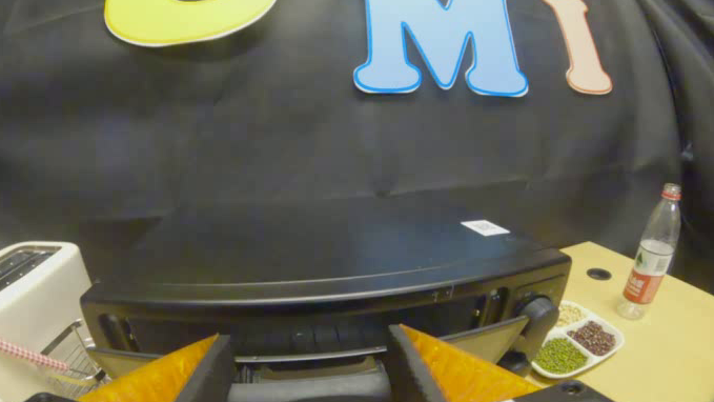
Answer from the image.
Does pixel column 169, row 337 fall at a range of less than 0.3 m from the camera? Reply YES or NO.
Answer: YES
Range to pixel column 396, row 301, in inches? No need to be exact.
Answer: 8
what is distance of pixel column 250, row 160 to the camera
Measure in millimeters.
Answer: 479
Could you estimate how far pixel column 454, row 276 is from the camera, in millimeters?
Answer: 221
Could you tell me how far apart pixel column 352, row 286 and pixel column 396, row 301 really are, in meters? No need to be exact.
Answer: 0.03
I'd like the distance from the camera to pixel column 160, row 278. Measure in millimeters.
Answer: 204
